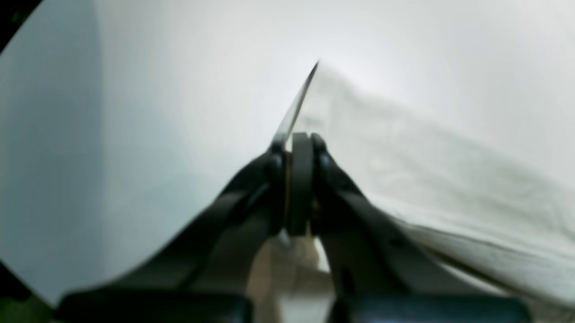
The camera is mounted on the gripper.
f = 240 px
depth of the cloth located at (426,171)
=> 17.6 centimeters
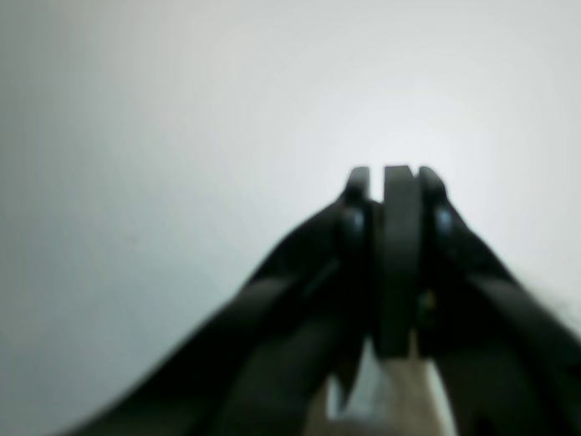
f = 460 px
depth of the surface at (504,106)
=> 19.0 centimeters
